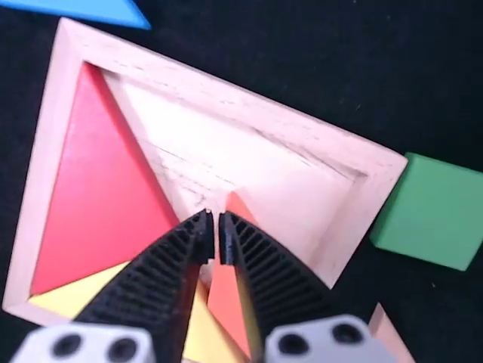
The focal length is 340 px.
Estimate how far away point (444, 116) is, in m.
0.123
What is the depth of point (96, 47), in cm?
11.3
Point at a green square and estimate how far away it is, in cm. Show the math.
Location: (433, 212)
Opposite edges: (419, 258), (447, 162)
Size in the image = √((447 - 419)² + (258 - 162)²) = 100 px
Actual size ≈ 3.7 cm
Distance from the camera = focal length · actual size / size in the image = 340 · 3.7 / 100 = 12.6 cm
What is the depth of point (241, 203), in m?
0.130
